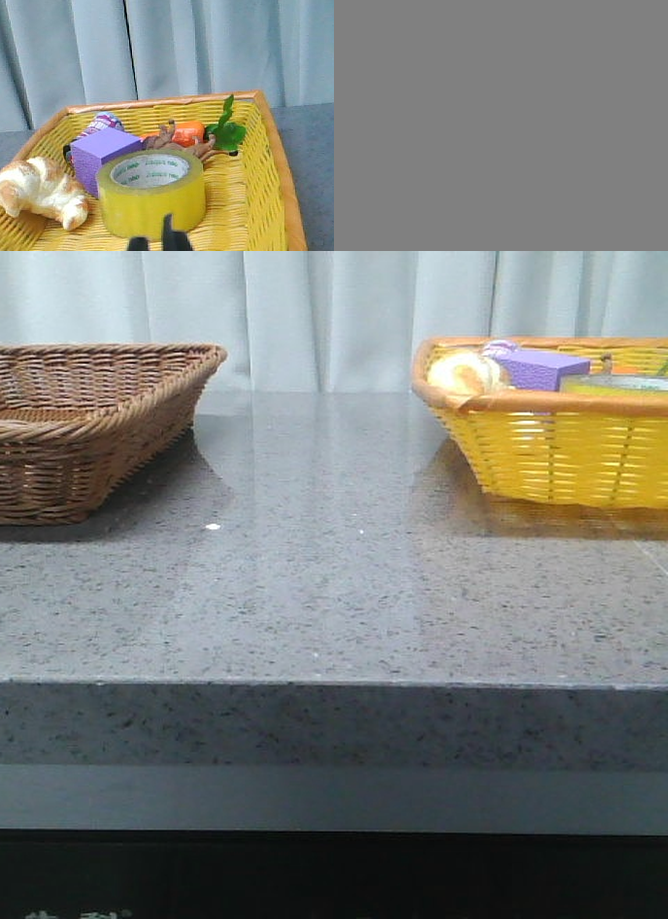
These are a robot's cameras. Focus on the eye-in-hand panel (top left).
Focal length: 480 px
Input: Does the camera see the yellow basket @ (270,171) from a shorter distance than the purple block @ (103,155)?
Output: yes
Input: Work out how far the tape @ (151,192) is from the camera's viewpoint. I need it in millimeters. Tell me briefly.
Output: Measured from the camera, the tape @ (151,192) is 444 mm away.
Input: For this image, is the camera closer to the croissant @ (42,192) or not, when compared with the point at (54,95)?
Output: yes
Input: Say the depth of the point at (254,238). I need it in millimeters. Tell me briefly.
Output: In camera coordinates, the point at (254,238) has a depth of 412 mm.
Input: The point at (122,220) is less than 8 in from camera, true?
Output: no
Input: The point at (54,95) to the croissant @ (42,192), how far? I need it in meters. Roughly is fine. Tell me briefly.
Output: The point at (54,95) and the croissant @ (42,192) sit about 0.34 m from each other.
